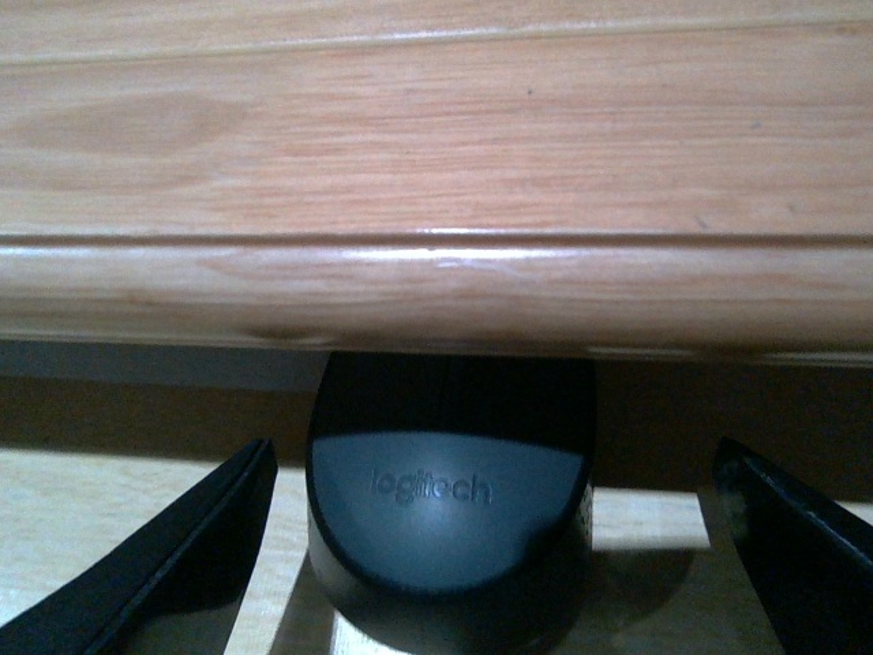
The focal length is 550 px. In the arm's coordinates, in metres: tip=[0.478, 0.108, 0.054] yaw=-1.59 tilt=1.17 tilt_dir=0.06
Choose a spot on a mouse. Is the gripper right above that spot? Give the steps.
Mouse: at (449, 504)
Spot straight below the gripper: (479, 455)
Error right in the image ≈ -0.006 m
Error up in the image ≈ -0.009 m
Image right, in the arm's axes = (cos(yaw), sin(yaw)) = (cos(-1.59), sin(-1.59)) = (-0.019, -1.000)
Image up, in the arm's axes = (-sin(yaw), cos(yaw)) = (1.000, -0.019)
Move = error right * image right + error up * image up = -0.006 * (-0.019, -1.000) + (-0.009) * (1.000, -0.019) = (-0.009, 0.006) m
Goal = tip + move = (0.478, 0.108) + (-0.009, 0.006) = (0.469, 0.114) m
Distance to move = sqrt((-0.009)^2 + 0.006^2) = 0.011 m
Lined up (within 0.02 m)? 0.011 < 0.02, so yes
